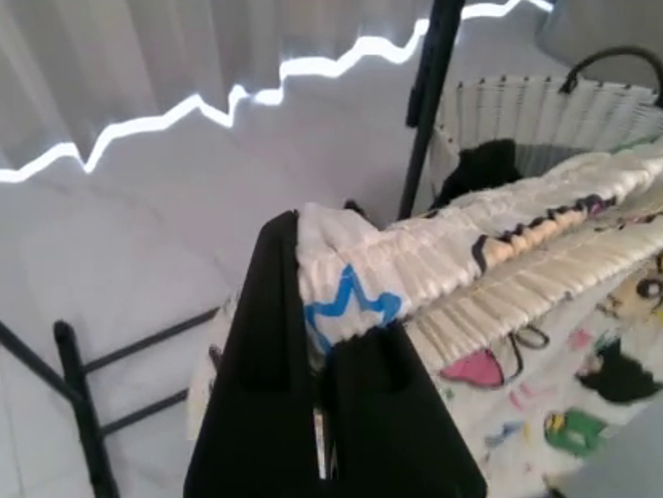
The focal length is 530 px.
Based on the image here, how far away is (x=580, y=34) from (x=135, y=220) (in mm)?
1384

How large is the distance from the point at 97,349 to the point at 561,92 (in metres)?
1.00

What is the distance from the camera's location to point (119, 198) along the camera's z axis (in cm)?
127.7

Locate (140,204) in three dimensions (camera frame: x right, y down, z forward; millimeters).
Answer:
(-488, -112, 1274)

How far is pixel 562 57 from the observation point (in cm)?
169.5

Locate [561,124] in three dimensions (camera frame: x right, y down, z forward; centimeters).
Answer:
(39.0, -21.6, 96.6)

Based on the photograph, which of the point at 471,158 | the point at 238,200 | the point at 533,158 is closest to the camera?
the point at 471,158

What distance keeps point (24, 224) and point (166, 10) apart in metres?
0.63

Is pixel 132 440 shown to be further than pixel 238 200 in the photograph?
No

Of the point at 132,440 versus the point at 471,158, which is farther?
the point at 132,440

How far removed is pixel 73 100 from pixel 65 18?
0.679ft

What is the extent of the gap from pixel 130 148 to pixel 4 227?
384 mm

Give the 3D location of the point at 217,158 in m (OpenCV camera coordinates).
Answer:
(-0.310, -0.243, 1.376)

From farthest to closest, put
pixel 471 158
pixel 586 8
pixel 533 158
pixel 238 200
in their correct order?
pixel 586 8 → pixel 238 200 → pixel 533 158 → pixel 471 158

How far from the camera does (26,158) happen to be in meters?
1.25

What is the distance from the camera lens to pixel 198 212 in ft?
4.18

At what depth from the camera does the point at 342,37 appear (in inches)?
59.92

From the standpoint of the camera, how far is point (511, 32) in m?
1.75

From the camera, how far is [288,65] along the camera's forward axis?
150.2cm

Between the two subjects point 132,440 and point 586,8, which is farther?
point 586,8

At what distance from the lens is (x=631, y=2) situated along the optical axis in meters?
1.50

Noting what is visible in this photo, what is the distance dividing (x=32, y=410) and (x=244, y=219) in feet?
2.06

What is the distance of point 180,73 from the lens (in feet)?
4.36
